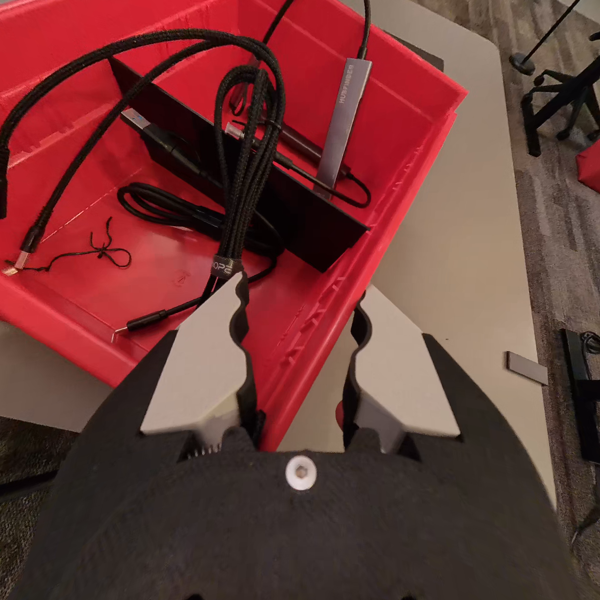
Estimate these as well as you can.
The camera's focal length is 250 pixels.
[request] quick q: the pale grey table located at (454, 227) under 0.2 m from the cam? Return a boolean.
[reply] false
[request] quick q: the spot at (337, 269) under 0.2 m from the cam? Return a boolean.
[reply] true
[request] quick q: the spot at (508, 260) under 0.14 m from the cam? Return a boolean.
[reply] false
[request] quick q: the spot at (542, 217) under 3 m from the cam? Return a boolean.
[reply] true
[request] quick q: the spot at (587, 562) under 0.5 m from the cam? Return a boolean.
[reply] false
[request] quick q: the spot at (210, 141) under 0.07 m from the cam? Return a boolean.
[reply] false
